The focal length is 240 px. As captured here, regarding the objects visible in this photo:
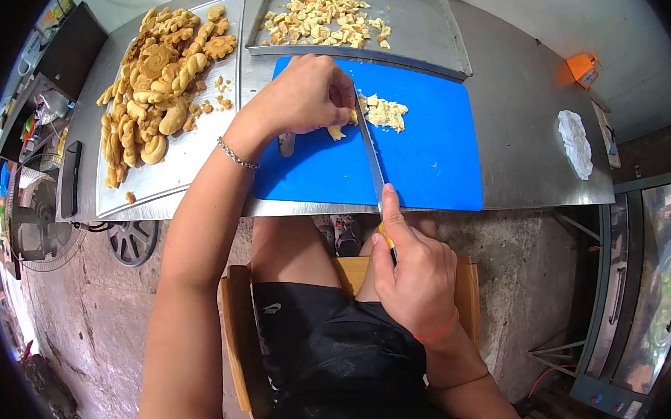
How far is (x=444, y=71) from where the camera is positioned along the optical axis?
33.8cm

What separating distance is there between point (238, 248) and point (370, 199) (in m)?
0.908

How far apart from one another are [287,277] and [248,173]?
281 millimetres

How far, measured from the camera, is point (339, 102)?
302 mm

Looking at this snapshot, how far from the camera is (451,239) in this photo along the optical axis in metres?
1.163

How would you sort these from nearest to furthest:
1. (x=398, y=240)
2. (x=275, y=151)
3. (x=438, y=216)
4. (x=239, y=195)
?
1. (x=398, y=240)
2. (x=239, y=195)
3. (x=275, y=151)
4. (x=438, y=216)

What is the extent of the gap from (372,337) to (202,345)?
29.6 centimetres

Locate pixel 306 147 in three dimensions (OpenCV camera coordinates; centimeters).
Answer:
(-4.0, -8.3, 30.9)

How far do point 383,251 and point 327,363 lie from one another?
240 millimetres

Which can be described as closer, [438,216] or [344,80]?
[344,80]

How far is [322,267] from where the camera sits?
510 millimetres

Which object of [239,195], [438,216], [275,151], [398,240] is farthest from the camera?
[438,216]

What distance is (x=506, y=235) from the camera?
1190 mm

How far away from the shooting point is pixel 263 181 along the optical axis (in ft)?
0.986

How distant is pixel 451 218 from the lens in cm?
114.9

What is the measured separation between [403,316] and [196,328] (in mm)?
225

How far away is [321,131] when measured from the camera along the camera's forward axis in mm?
310

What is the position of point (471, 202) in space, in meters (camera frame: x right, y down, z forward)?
(0.210, -0.011, 0.323)

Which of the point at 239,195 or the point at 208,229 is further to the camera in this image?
the point at 239,195

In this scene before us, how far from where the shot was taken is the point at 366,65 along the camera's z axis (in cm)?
33.7

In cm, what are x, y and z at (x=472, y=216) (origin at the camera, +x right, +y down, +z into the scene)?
(76.4, 3.8, 115.9)

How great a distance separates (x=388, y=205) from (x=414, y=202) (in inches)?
3.07
